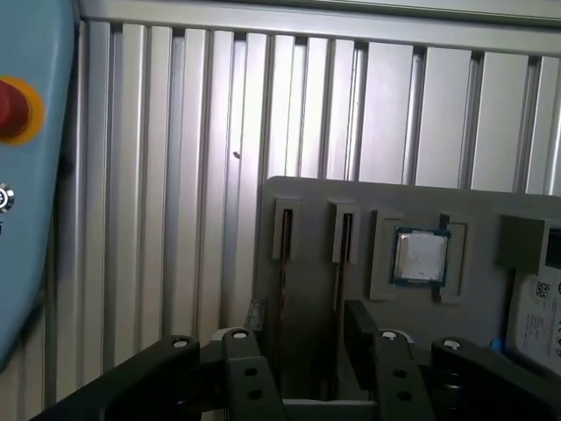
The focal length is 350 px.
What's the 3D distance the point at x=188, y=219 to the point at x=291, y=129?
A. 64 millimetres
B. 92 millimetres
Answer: B
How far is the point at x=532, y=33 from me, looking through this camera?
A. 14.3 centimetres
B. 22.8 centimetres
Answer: B
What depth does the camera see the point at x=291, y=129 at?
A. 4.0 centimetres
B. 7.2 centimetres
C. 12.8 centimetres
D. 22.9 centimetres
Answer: D
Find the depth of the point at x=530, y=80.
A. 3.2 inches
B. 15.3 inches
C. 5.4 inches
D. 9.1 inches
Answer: D
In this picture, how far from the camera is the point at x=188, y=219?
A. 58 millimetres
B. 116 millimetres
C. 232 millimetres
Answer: C
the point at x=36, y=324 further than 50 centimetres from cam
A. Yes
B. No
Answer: B
